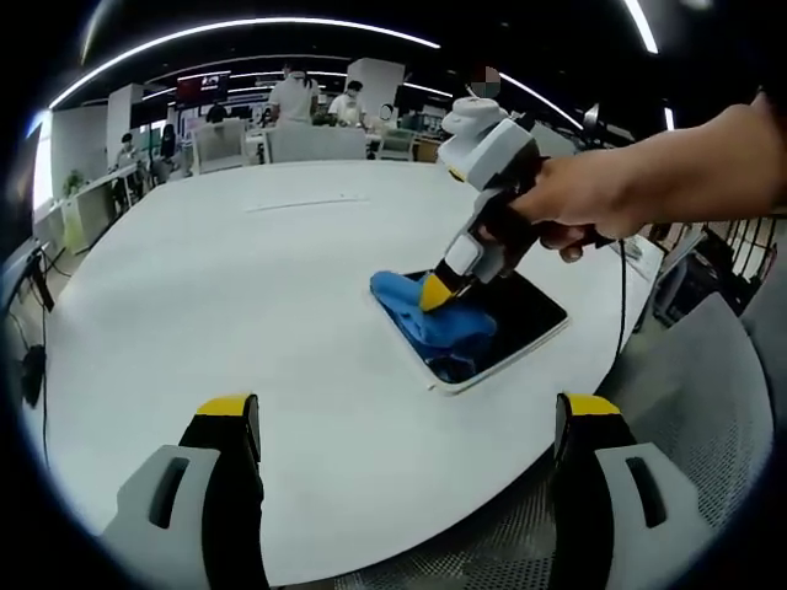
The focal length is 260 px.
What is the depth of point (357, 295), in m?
0.299
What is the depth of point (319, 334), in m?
0.244
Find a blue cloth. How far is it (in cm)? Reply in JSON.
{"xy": [451, 334], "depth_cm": 23.6}
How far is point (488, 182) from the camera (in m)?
0.169
